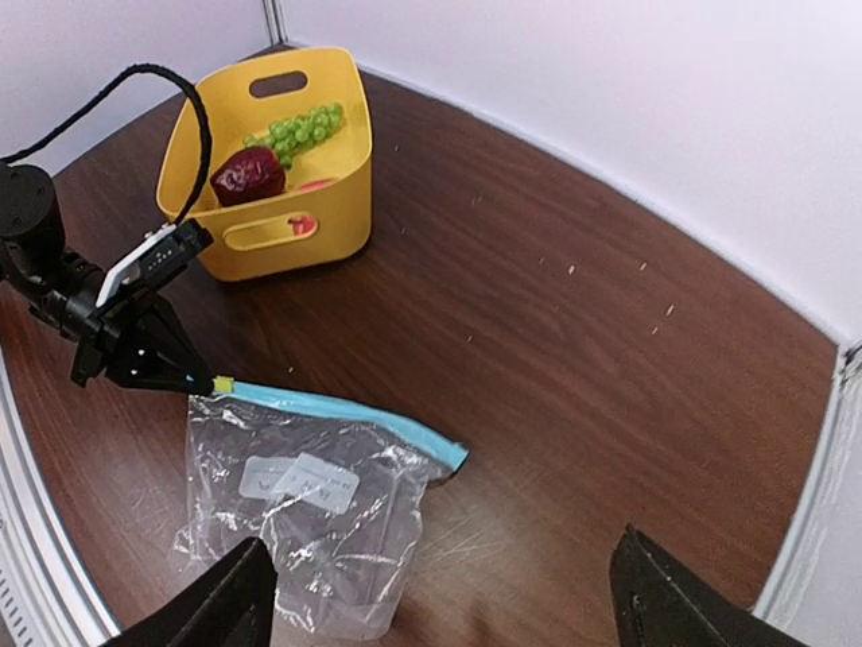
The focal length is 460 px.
Question: If you stood beside the camera facing the same way as the lens, which side is the yellow basket located at (276, 243) on, left or right? Format: JSON
Answer: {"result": "left"}

Question: Starting at the middle of the photo, does the path to the yellow basket located at (276, 243) head towards or away from the right border? Format: JSON
Answer: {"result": "away from"}

